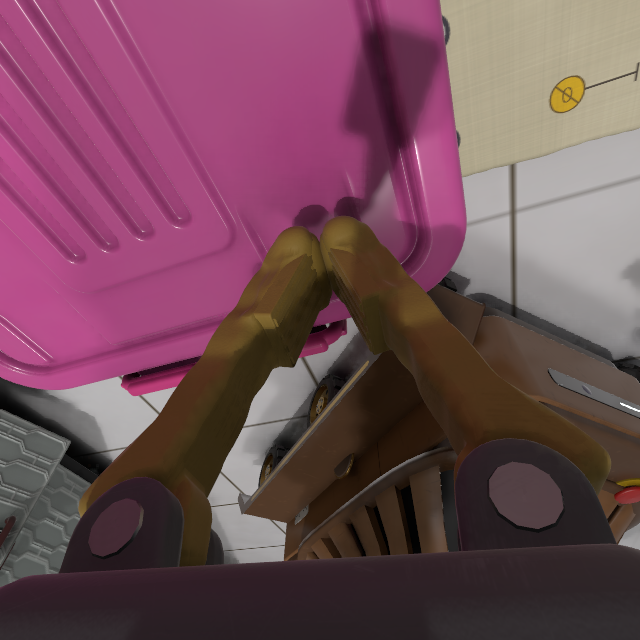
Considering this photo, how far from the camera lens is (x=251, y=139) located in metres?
0.135

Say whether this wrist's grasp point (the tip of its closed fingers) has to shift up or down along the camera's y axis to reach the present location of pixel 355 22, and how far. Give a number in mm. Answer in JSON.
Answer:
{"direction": "up", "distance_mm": 65}

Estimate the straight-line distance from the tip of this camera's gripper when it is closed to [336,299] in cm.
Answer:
4.8

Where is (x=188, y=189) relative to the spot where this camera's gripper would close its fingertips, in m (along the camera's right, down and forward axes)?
(-0.052, -0.027, 0.012)

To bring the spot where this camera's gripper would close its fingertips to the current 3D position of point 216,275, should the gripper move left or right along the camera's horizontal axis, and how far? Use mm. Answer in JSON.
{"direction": "left", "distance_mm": 50}

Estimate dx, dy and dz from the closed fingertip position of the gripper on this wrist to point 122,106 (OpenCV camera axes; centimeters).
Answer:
(-6.9, -5.0, -0.4)

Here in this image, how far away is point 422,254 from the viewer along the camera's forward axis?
16.3cm

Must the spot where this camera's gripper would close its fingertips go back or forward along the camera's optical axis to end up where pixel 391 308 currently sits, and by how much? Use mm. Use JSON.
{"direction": "back", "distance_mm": 42}

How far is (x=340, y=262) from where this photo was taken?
0.109 meters

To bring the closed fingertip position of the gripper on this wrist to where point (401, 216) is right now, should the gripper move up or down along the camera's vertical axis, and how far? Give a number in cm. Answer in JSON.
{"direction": "up", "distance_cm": 1.9}

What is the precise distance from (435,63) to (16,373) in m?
0.261

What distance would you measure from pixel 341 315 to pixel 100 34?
134 millimetres

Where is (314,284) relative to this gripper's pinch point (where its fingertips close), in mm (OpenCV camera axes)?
(-4, 11, -10)

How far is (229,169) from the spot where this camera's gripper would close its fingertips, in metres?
0.050

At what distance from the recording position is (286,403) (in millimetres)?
660

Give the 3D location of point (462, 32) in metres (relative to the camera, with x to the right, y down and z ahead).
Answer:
(0.099, -0.199, 0.265)

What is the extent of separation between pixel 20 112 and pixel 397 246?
0.144 m

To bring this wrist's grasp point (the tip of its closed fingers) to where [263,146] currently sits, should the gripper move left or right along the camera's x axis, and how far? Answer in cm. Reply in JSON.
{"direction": "left", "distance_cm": 2.3}

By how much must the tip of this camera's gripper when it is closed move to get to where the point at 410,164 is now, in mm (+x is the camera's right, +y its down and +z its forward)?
(31, -34, 6)

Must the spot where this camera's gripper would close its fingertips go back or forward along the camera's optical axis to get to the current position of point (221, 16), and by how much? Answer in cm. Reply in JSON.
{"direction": "back", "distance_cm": 2.1}
